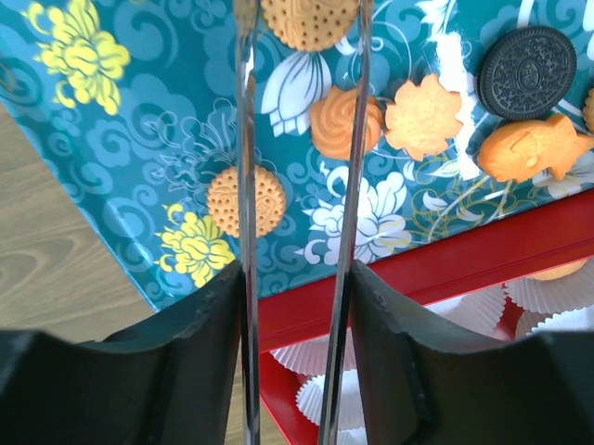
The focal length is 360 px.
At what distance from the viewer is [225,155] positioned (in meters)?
0.22

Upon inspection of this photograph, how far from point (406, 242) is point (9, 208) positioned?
26.9cm

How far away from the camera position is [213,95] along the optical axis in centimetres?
20.6

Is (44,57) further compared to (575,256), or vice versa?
(44,57)

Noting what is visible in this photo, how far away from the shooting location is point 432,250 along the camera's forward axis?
0.729ft

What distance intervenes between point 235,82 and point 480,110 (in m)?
0.14

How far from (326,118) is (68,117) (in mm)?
154

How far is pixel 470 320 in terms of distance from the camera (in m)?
0.25

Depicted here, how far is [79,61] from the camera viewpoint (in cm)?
20.1

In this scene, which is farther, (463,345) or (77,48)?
(77,48)

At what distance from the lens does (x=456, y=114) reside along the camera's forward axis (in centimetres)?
19.3

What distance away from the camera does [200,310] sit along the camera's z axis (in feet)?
0.31

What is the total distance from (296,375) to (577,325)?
21.3 cm

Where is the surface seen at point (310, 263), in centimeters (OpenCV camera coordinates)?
(0.7, 2.7, 25.2)

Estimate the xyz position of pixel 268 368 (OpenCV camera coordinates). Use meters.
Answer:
(-0.022, 0.098, 0.248)

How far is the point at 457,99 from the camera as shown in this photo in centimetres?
18.9

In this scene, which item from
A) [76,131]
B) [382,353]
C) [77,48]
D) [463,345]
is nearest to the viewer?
[463,345]

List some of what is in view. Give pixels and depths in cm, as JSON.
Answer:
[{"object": "round orange cookie", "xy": [309, 20], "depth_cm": 17.7}]
